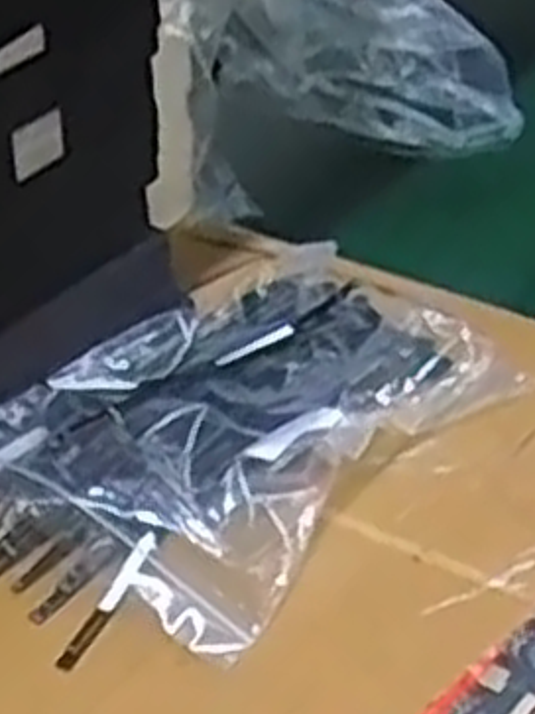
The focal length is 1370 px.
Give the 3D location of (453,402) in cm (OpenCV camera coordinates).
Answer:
(7.5, 1.9, 56.2)

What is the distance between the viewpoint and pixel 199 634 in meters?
0.467

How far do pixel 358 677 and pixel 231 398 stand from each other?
13.8 cm

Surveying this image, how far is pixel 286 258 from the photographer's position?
26.22 inches

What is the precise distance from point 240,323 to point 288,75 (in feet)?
0.542

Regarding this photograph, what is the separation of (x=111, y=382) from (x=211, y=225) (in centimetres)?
18.1

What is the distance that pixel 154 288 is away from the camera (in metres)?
0.583

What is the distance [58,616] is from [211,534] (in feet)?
0.206

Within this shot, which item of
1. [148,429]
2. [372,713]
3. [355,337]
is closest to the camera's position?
[372,713]

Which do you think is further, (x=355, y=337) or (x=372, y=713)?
(x=355, y=337)

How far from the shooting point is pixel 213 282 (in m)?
0.660

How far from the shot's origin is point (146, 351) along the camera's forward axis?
575mm

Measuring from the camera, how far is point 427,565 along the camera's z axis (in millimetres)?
497

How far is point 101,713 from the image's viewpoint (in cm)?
44.2

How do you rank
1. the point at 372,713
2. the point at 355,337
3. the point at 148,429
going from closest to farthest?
the point at 372,713 → the point at 148,429 → the point at 355,337

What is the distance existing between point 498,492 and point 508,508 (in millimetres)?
11

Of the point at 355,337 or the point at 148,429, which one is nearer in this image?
the point at 148,429

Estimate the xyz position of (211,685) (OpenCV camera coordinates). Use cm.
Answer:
(-1.8, 10.9, 44.8)

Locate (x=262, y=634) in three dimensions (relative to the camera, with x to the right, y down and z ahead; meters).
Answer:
(-0.002, 0.095, 0.466)

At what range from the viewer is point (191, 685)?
0.448m

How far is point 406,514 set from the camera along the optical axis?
524mm

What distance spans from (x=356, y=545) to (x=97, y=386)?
124 mm
